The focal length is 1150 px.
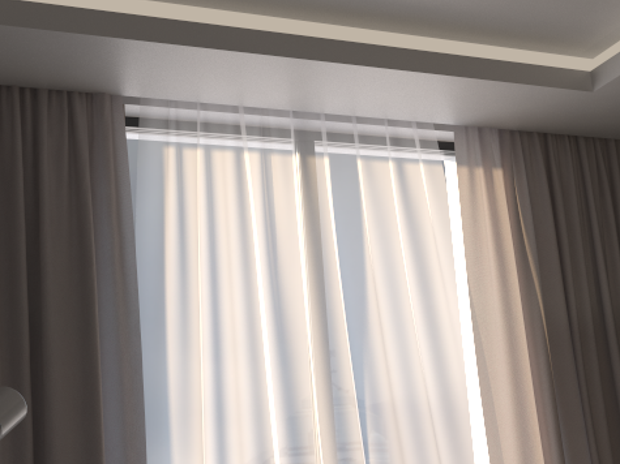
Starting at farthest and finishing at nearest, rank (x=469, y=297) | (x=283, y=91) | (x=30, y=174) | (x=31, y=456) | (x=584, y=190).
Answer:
(x=584, y=190) > (x=469, y=297) > (x=283, y=91) > (x=30, y=174) > (x=31, y=456)

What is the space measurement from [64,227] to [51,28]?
758 mm

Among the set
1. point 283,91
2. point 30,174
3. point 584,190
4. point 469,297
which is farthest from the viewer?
point 584,190

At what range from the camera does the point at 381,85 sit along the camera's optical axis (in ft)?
14.3

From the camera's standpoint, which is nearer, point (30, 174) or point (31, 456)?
point (31, 456)

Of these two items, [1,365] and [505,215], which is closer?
[1,365]

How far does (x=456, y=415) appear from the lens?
184 inches

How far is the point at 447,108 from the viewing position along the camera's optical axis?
15.5 feet

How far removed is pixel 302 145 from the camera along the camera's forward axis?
4.65 metres

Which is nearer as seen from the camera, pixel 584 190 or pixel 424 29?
pixel 424 29

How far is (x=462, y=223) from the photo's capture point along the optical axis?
192 inches

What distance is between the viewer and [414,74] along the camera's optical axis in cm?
427

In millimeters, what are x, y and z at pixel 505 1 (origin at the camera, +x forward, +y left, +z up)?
(4094, -710, 835)

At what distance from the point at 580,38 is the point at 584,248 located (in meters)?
1.10

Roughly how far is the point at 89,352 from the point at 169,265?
492mm

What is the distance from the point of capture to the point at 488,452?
4.70 m

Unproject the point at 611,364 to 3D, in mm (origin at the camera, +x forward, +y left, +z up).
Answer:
(5009, -1329, -584)

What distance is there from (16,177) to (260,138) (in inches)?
39.5

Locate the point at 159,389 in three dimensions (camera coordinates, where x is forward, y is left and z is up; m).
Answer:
(4.17, 0.53, -0.56)

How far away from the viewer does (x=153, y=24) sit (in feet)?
12.5

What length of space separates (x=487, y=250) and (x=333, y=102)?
0.96m

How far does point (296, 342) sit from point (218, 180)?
0.68 metres

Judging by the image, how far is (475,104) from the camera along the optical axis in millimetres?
4687
